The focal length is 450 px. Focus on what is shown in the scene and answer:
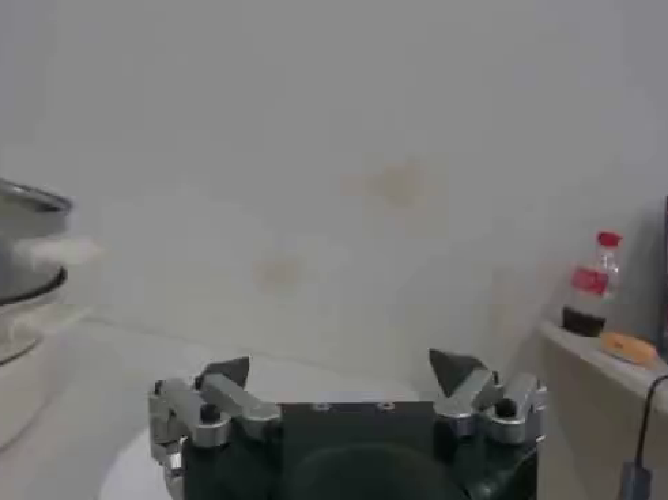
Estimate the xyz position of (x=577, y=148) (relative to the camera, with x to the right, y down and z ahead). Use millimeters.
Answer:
(378, -157, 697)

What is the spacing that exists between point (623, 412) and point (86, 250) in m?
0.864

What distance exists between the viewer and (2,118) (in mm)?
650

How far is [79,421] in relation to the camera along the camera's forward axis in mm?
449

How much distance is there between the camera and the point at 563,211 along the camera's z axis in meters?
0.713

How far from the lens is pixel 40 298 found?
14.36 inches

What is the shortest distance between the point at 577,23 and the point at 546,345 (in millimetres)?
504

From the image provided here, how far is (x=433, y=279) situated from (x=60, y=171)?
1.987 feet

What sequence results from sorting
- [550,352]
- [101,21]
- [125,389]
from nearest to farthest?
[125,389]
[101,21]
[550,352]

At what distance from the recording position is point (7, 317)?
0.338 m

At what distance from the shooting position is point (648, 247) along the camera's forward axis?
735 mm

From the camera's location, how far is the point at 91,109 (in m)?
0.654

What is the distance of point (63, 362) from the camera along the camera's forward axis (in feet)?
1.830

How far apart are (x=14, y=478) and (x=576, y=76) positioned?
0.843 metres

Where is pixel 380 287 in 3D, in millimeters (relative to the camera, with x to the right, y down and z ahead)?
(73, 60, 713)

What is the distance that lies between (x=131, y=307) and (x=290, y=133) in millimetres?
369

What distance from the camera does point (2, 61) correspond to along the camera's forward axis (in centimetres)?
63.7

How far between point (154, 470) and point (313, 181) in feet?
1.434

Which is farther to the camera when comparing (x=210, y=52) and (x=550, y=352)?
(x=550, y=352)

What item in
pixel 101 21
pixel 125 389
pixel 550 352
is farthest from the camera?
pixel 550 352

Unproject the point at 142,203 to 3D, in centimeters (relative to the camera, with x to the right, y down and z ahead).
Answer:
(-29.6, -7.2, 67.4)

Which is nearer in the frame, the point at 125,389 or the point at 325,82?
the point at 125,389

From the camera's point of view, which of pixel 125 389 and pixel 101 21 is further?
pixel 101 21
